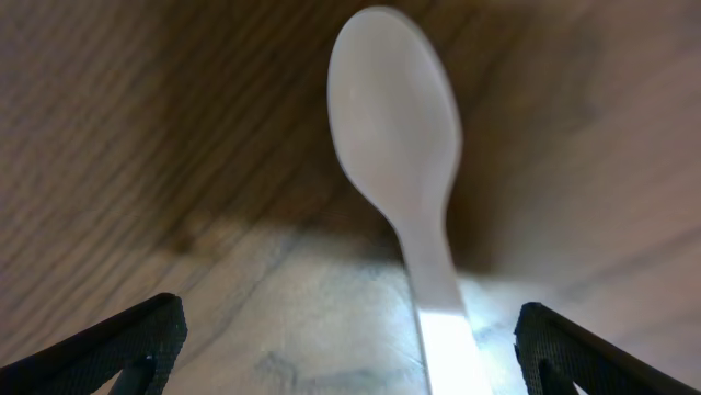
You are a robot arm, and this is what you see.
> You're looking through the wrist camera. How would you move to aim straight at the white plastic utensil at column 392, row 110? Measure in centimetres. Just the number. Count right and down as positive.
1, -5
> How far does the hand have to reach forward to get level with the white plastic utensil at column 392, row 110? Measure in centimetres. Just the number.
3
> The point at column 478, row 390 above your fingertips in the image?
no
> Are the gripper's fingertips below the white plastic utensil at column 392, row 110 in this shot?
yes
